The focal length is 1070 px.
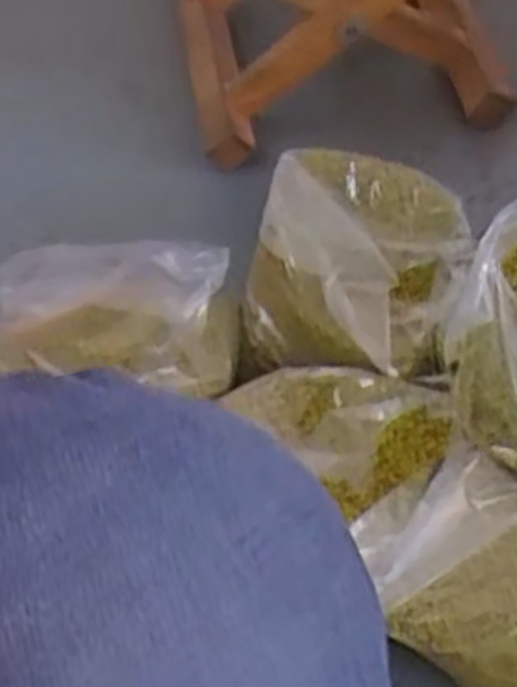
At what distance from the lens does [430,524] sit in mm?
574

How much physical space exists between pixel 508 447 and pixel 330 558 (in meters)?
0.36

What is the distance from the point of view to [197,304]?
60.7cm

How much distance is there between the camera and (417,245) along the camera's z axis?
69.0 cm

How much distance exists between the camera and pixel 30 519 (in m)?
0.21

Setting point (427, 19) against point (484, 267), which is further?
point (427, 19)

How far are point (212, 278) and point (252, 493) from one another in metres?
0.37

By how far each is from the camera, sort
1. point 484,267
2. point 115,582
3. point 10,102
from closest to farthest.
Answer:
point 115,582 < point 484,267 < point 10,102

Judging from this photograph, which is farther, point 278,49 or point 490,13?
point 490,13

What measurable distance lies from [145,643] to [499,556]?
393mm

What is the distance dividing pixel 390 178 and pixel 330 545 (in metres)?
0.52

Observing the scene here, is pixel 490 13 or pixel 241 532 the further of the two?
pixel 490 13

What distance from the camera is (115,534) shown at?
212 millimetres

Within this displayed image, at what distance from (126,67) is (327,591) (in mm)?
742

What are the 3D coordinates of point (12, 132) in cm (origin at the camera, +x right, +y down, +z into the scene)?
(-20.8, -17.8, 90.4)

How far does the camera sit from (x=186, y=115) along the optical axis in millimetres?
885

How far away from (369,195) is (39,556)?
1.798 ft

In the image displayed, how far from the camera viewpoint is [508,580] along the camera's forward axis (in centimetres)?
55.9

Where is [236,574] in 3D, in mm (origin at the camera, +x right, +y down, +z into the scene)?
(-4, 46, 214)

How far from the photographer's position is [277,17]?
901 millimetres

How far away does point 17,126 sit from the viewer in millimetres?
904

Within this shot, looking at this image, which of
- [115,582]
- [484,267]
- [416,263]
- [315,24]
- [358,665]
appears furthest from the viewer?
[315,24]

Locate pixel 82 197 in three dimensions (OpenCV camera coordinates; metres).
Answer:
(-0.148, -0.124, 0.904)
